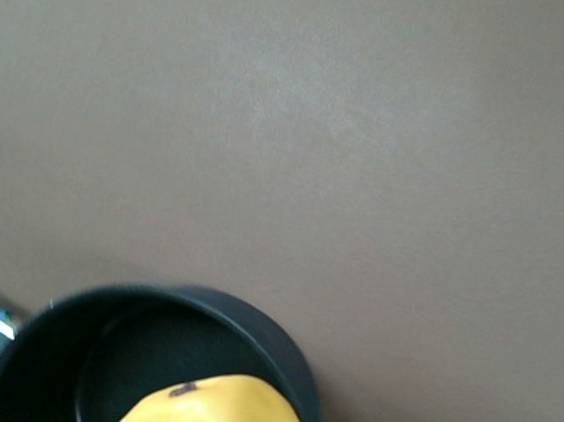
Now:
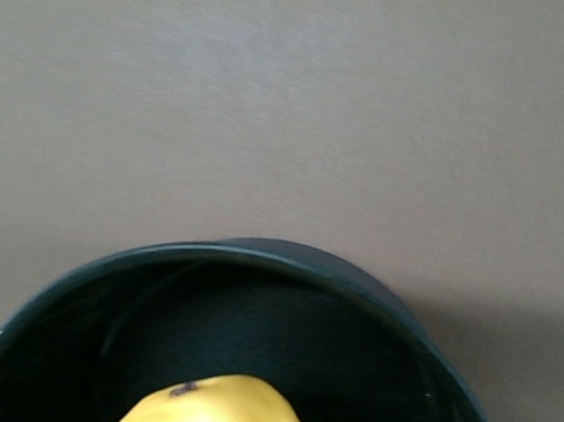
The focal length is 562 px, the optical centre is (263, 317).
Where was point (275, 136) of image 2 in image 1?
[263, 234]
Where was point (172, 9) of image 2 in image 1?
[225, 132]
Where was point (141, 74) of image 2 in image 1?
[191, 164]
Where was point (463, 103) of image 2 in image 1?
[384, 256]
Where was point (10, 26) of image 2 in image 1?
[118, 102]
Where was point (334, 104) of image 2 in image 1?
[306, 228]
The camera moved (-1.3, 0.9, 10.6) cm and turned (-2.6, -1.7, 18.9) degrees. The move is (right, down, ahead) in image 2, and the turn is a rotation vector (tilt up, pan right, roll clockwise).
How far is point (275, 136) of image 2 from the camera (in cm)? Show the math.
In image 1: (263, 234)
Lens distortion: small
Corrected for the turn = (263, 234) rotated by (2.6, 1.7, -18.9) degrees = (248, 210)
Shift in y = 210 - 136 = 74 px
Pixels from centre = 210 - 317 = -107 px
Depth = (focal length * move down - pixels from centre * move ahead) / shift = (562 * 0.9 - (-107) * 10.6) / 74 = (505.8 - (-1134.2)) / 74 = 1640 / 74 = 22.2 cm
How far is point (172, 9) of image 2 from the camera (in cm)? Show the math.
In image 1: (225, 132)
Lens distortion: small
Corrected for the turn = (225, 132) rotated by (2.6, 1.7, -18.9) degrees = (178, 124)
Shift in y = 124 - 9 = 115 px
Pixels from centre = 124 - 317 = -193 px
Depth = (focal length * move down - pixels from centre * move ahead) / shift = (562 * 0.9 - (-193) * 10.6) / 115 = (505.8 - (-2045.8)) / 115 = 2551.6 / 115 = 22.2 cm
